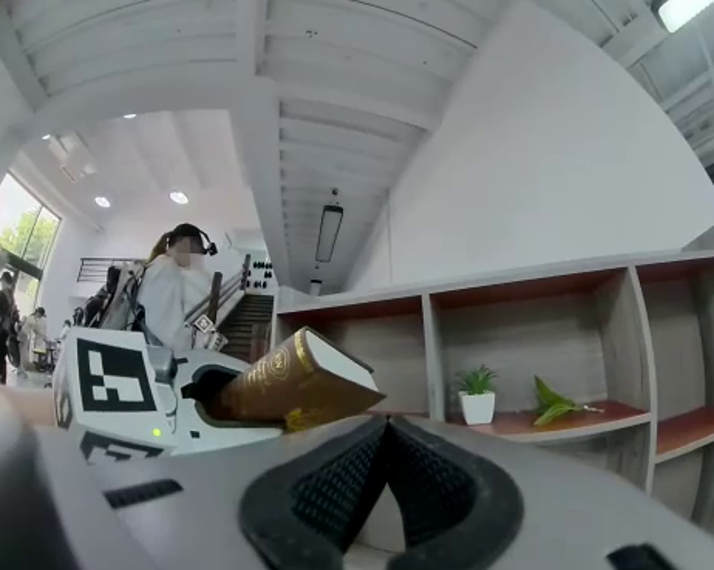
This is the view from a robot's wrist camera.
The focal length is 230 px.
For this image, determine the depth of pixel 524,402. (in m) Roughly 0.309 m from the viewpoint.
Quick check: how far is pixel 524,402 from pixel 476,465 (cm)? ~38.5 cm
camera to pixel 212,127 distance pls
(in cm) Looks like 246.7 cm.
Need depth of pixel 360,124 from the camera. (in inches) It's 64.8 in away.
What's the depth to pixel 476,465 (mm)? 55 mm, roughly.
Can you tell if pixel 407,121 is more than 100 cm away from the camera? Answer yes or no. Yes
